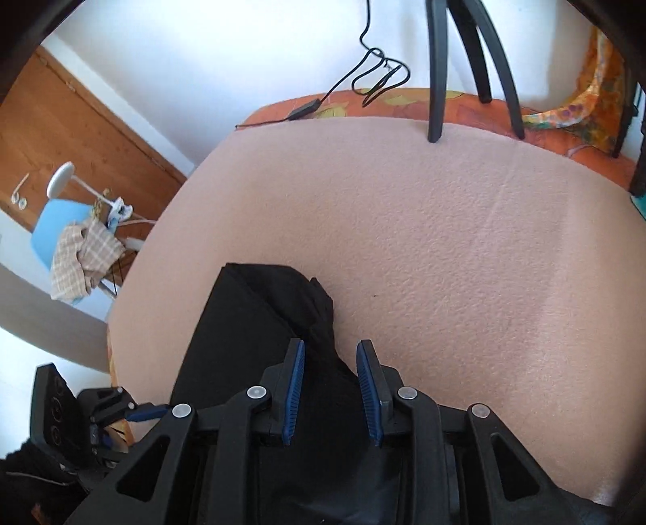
Depth estimate for point (300, 272), please.
a. 12.2 centimetres
b. 19.2 centimetres
Answer: b
In three-dimensional space, how far apart are point (439, 363) and point (359, 190)?
a. 14.8 centimetres
b. 26.5 centimetres
c. 47.4 centimetres
Answer: a
Distance from point (249, 127) to point (460, 456)?
a. 13.0 centimetres
b. 26.8 centimetres
c. 55.1 centimetres
Answer: c
Give the depth of point (359, 101) relative to the camera.
a. 27.7 centimetres
b. 14.0 centimetres
Answer: a
Does point (359, 190) appear closer to the camera than point (439, 363) in this picture?
a. Yes
b. No
Answer: b
